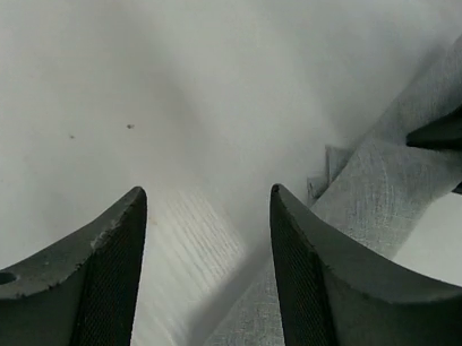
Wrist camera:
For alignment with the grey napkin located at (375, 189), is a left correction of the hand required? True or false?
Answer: false
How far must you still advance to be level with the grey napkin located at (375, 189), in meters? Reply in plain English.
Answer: In the pointing direction, the distance still to close between the jaws and the grey napkin located at (375, 189) is 0.049 m.
